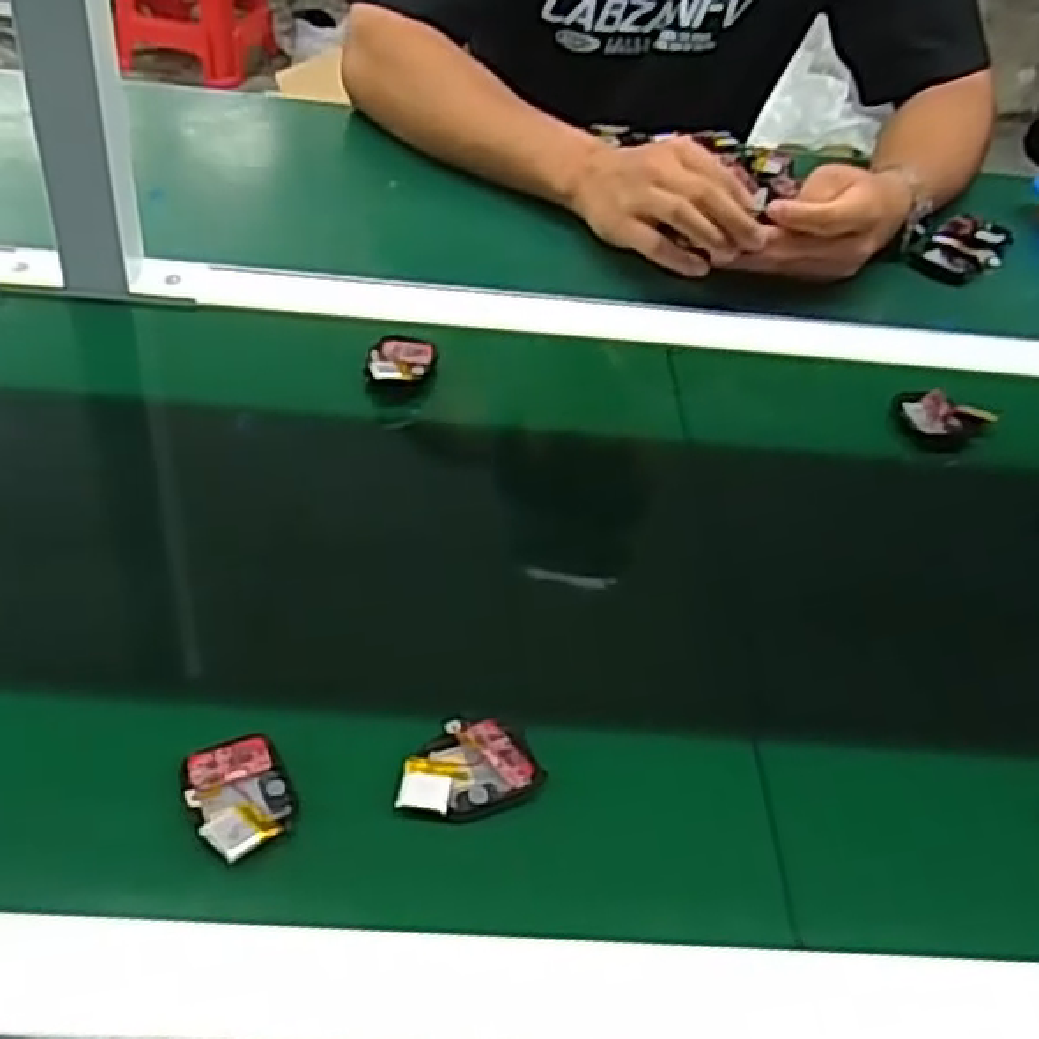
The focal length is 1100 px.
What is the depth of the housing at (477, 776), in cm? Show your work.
Opposite edges: (400, 773), (543, 773)
Physical size ≈ 5.7 cm
Size in pixels = 543 - 400 = 143 px
Depth = focal length · physical size / size in pixels = 1100 · 5.7 / 143 = 43.8 cm
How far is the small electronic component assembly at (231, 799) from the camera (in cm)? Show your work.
Opposite edges: (214, 744), (261, 848)
Physical size ≈ 4.3 cm
Size in pixels = √((261 - 214)² + (848 - 744)²) = 114 px
Depth = focal length · physical size / size in pixels = 1100 · 4.3 / 114 = 41.5 cm
